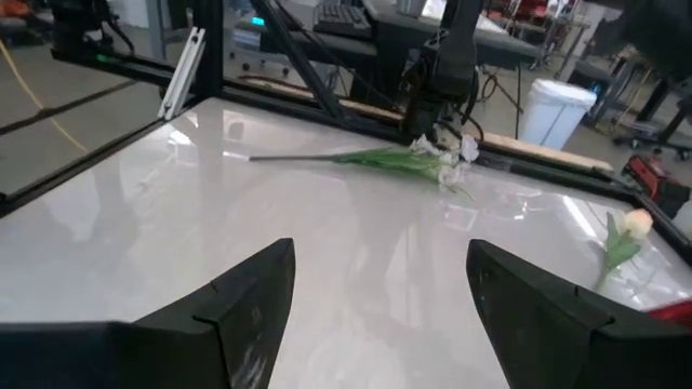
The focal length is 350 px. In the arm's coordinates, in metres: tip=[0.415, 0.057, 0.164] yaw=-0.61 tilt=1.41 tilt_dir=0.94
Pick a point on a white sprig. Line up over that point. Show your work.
White sprig: pixel (416, 161)
Going straight down, the gripper lands: below the picture
Error right in the picture ≈ 0.100 m
Error up in the picture ≈ 0.363 m
Picture right, in the arm's axes = (cos(yaw), sin(yaw)) = (cos(-0.61), sin(-0.61)) = (0.820, -0.573)
Picture up, in the arm's axes = (-sin(yaw), cos(yaw)) = (0.573, 0.820)
Move = error right × picture right + error up × picture up = 0.100 × (0.820, -0.573) + 0.363 × (0.573, 0.820) = (0.290, 0.240) m
New position = tip + move = (0.415, 0.057) + (0.290, 0.240) = (0.705, 0.297) m
Distance to move = √(0.290² + 0.240²) = 0.376 m
Lined up before the move (within 0.02 m)? 0.376 ≥ 0.02, so no
